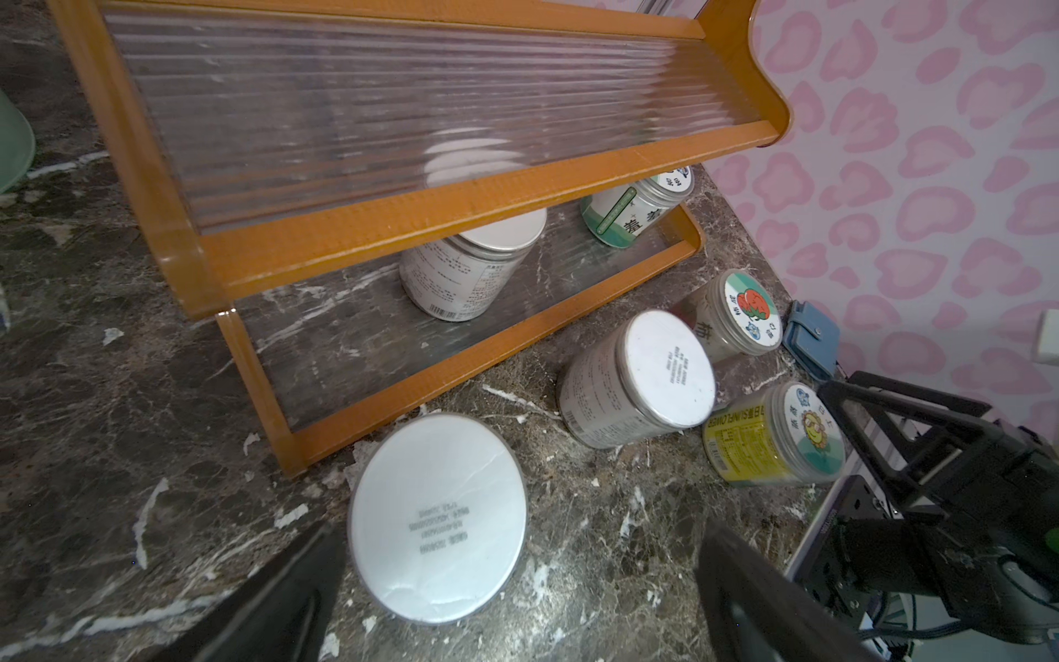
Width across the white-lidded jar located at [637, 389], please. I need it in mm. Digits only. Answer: 80
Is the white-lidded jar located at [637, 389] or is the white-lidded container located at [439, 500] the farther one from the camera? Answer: white-lidded jar
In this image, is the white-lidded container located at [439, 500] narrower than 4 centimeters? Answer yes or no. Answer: no
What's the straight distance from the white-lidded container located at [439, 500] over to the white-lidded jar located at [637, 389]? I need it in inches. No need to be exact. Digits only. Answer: 6
